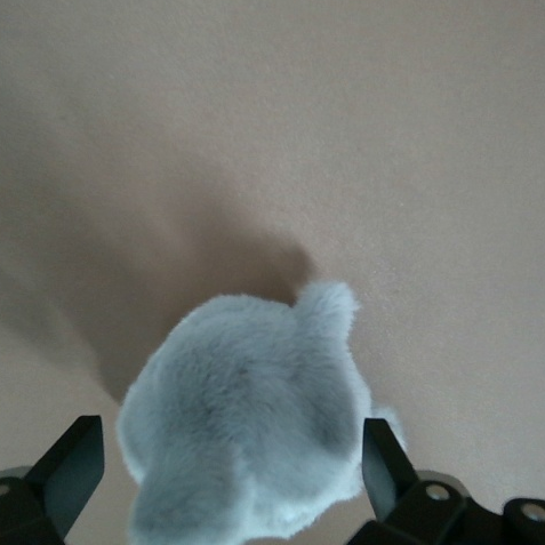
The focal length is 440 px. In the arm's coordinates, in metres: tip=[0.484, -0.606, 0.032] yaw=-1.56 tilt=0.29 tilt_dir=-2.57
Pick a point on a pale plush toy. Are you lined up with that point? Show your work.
Pale plush toy: pixel (240, 422)
Spot straight below the gripper: (232, 443)
Gap right in the picture ≈ 0.001 m
Gap up in the picture ≈ 0.022 m
Picture right, in the arm's axes = (cos(yaw), sin(yaw)) = (cos(-1.56), sin(-1.56)) = (0.011, -1.000)
Picture up, in the arm's axes = (-sin(yaw), cos(yaw)) = (1.000, 0.011)
Move = gap right * picture right + gap up * picture up = 0.001 * (0.011, -1.000) + 0.022 * (1.000, 0.011) = (0.022, -0.001) m
Goal = tip + move = (0.484, -0.606) + (0.022, -0.001) = (0.506, -0.607) m
Length of the move = sqrt(0.022^2 + (-0.001)^2) = 0.022 m
Lined up (within 0.02 m)? 0.022 >= 0.02, so no
